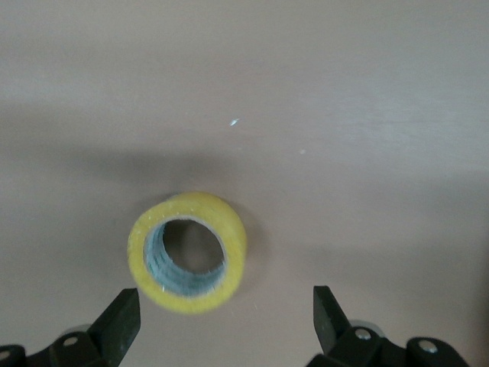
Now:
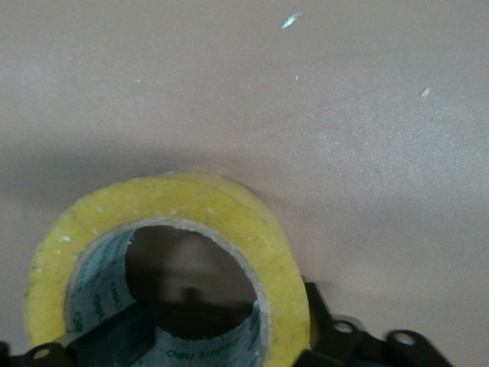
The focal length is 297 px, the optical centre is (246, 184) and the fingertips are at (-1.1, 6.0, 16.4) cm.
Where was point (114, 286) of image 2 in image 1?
[160, 251]
